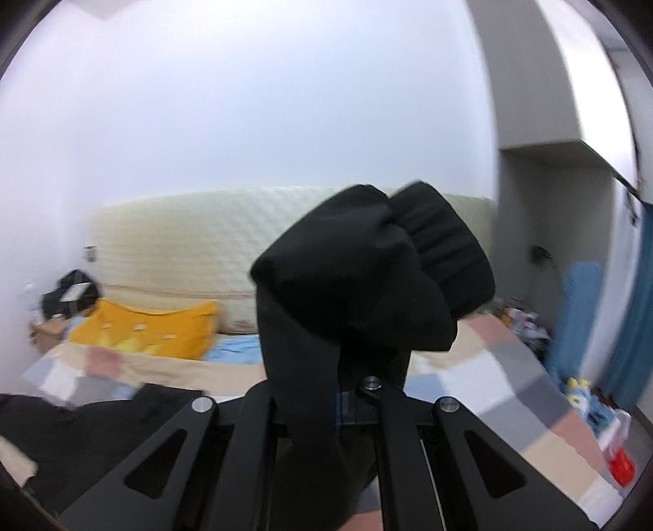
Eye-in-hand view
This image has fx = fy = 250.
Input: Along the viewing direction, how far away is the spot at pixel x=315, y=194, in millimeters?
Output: Around 824 mm.
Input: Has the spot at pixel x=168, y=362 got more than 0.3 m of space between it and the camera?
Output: Yes
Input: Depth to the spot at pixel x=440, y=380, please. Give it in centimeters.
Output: Somewhere near 54.6 cm.
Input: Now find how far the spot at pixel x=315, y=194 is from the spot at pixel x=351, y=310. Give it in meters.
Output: Approximately 0.786 m.
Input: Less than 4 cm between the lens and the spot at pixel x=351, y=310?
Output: No
